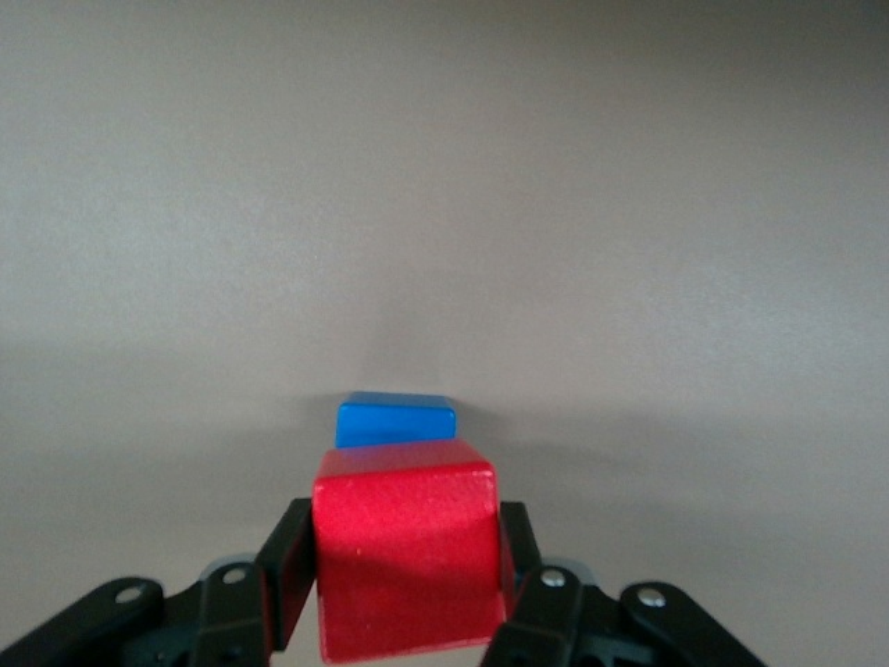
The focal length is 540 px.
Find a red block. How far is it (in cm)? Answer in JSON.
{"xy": [406, 566], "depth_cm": 14.3}
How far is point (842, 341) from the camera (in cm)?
28.3
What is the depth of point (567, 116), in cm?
27.4
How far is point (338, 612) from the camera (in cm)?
14.0
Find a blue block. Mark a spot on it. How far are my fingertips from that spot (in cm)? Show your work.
Where the fingertips would meet: pixel (412, 531), depth ~ 16.4 cm
Blue block: pixel (397, 418), depth ~ 21.6 cm
Ahead = object depth - fingertip depth = 21.6 - 16.4 = 5.2 cm
Right of the fingertips ~ -0.9 cm
Down from the fingertips ~ -2.6 cm
Total distance = sqrt(ahead**2 + right**2 + down**2) = sqrt(5.2**2 + (-0.9)**2 + (-2.6)**2) = 5.9 cm
